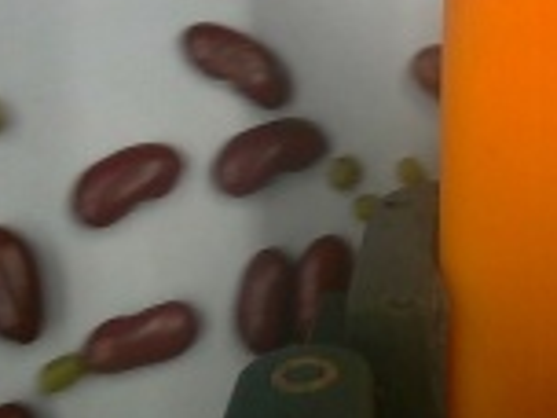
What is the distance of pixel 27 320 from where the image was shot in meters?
0.113

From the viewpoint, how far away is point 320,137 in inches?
4.86

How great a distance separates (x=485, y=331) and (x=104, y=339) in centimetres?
6.3

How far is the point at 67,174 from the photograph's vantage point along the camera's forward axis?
118mm

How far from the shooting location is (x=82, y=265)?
11.7 centimetres

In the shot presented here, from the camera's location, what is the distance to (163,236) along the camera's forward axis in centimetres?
11.9

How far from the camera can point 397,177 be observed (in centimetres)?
12.6

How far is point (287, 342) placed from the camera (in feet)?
0.388

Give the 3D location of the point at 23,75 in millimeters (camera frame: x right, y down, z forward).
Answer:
(-33, -18, 119)

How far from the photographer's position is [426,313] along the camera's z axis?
0.217 ft

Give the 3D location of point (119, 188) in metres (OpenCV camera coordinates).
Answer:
(-0.021, -0.003, 0.117)

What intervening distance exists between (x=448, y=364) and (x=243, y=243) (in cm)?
5.7

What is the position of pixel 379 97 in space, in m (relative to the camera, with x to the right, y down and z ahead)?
(0.016, -0.018, 0.127)

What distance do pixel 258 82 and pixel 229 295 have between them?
3.1 centimetres

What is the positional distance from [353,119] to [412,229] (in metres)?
0.046

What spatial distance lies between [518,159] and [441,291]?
0.044ft

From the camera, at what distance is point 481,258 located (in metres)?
0.067

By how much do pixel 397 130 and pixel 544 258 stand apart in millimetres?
64
